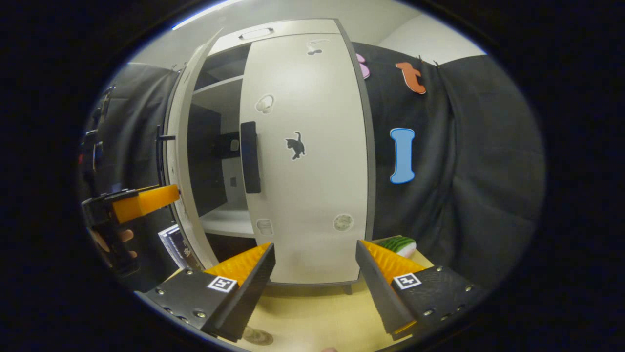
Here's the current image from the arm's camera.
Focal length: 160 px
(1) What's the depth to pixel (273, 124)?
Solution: approximately 280 mm
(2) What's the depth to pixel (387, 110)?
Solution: approximately 620 mm
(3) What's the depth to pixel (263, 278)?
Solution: approximately 98 mm
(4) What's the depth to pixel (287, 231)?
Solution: approximately 322 mm
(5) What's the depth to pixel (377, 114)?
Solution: approximately 628 mm
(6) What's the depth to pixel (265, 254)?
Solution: approximately 118 mm
